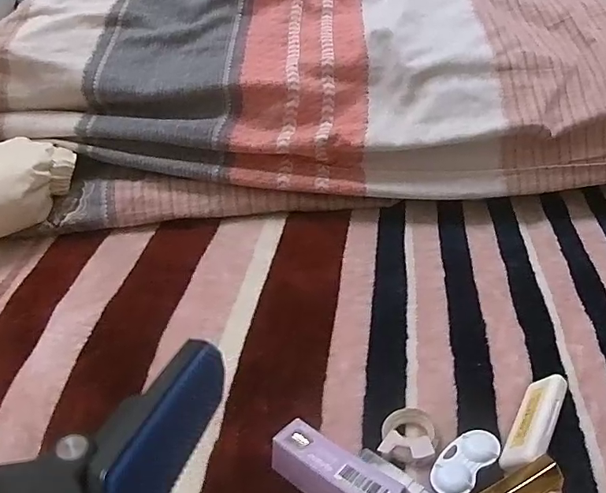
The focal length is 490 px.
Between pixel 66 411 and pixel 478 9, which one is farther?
pixel 478 9

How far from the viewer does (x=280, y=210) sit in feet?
1.884

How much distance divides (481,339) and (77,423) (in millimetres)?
357

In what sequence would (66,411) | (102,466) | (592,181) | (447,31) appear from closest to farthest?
(102,466)
(66,411)
(592,181)
(447,31)

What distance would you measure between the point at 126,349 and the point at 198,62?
0.342 metres

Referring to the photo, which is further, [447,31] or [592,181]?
[447,31]

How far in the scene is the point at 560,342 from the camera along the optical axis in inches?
15.25

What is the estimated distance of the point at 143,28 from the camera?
1.882ft

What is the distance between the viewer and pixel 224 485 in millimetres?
312

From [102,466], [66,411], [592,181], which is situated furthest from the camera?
[592,181]

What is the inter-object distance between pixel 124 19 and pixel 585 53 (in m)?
0.619

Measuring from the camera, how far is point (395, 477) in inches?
11.51

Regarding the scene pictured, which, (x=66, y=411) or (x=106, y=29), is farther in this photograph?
(x=106, y=29)

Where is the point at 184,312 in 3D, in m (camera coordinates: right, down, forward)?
(-0.115, 0.063, 0.453)

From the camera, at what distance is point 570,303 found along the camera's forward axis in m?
0.426

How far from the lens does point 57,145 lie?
22.03 inches

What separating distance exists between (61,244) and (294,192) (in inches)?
11.75

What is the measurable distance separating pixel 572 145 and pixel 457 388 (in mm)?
335

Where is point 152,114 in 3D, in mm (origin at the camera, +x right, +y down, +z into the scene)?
(-187, -150, 550)

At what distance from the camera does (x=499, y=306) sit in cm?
43.5

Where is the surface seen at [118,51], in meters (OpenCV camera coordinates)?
(-0.251, -0.237, 0.558)

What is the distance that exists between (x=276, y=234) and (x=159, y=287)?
0.149 m

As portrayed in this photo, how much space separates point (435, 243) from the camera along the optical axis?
0.526 m
